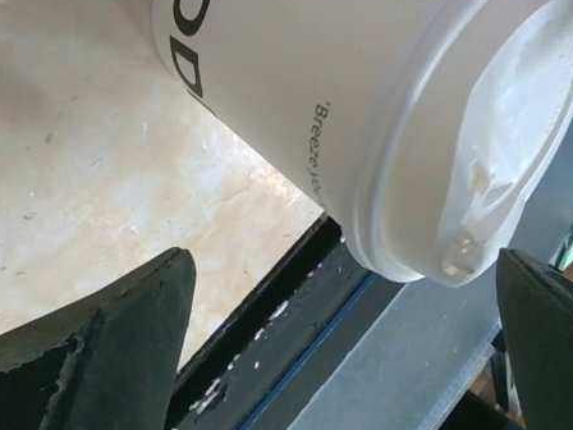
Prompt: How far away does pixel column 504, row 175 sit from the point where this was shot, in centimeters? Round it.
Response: 13 cm

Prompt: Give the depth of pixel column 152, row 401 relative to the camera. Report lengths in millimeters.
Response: 122 mm

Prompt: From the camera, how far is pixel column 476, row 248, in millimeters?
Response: 134 mm

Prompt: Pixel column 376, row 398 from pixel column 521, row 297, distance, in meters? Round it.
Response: 0.43 m

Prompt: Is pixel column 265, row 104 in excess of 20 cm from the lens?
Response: no

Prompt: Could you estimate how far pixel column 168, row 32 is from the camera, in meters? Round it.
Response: 0.18 m

